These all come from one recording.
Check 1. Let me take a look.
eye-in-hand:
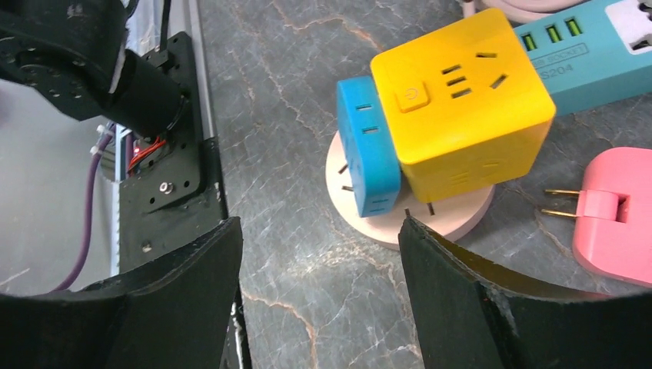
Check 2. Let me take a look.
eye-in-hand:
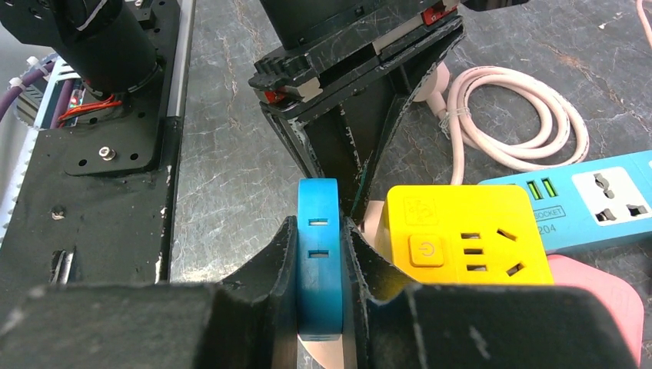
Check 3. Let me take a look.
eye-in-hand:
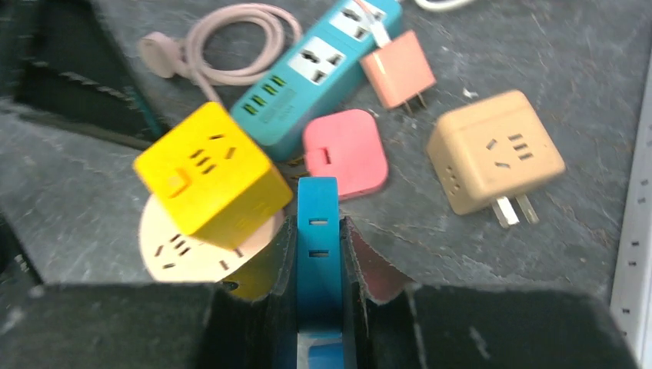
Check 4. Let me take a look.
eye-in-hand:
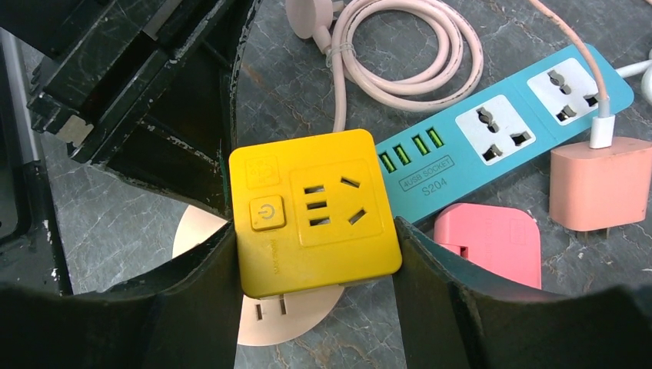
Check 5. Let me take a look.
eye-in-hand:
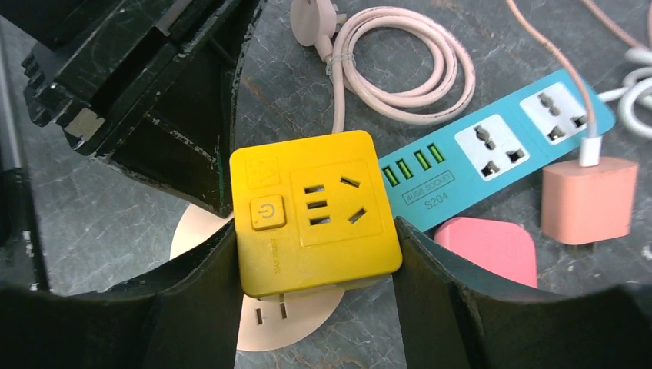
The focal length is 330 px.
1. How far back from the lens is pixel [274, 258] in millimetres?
Around 118 mm
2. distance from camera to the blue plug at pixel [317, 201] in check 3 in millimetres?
Around 132 mm
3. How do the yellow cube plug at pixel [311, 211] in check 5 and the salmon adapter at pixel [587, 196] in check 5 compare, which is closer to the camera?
The yellow cube plug
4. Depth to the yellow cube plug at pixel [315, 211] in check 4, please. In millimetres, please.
Around 123 mm
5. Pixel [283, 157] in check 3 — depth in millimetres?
Around 262 mm
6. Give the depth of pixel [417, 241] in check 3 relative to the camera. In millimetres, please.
Around 238 mm
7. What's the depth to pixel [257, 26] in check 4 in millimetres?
Around 256 mm
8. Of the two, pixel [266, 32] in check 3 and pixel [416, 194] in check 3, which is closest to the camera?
Pixel [416, 194] in check 3
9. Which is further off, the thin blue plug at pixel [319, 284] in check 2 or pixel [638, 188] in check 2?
Pixel [638, 188] in check 2
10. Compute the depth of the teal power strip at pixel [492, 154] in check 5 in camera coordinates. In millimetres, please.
Around 196 mm
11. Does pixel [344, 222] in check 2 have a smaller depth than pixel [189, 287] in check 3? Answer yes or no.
No
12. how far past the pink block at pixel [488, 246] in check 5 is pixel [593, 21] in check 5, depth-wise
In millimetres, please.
Around 69 mm
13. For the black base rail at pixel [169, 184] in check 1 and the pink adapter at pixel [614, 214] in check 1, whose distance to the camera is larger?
The black base rail
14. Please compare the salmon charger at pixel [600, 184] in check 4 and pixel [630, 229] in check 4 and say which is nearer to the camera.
The salmon charger at pixel [600, 184] in check 4
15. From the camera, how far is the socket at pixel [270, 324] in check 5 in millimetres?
Around 176 mm
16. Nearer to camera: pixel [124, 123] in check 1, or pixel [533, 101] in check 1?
Pixel [533, 101] in check 1
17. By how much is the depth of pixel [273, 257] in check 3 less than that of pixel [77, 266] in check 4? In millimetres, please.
121 mm
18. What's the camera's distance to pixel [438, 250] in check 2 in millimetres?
Around 125 mm
